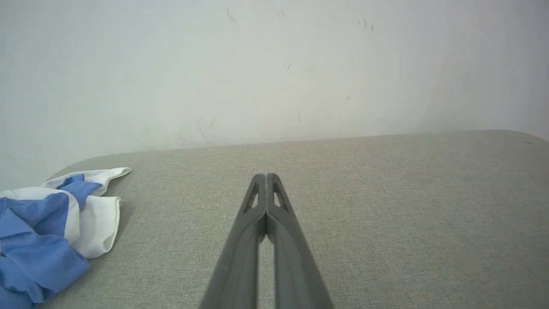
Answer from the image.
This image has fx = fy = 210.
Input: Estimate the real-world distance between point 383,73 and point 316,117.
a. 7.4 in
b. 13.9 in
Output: a
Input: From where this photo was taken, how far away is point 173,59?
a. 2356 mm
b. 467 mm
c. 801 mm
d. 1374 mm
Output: b
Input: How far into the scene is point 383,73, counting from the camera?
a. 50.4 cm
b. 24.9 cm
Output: a
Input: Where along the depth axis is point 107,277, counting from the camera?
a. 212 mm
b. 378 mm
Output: a
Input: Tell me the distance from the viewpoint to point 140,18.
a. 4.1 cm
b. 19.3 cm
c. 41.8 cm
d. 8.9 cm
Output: c
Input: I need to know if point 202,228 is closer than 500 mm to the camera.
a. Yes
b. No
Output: a
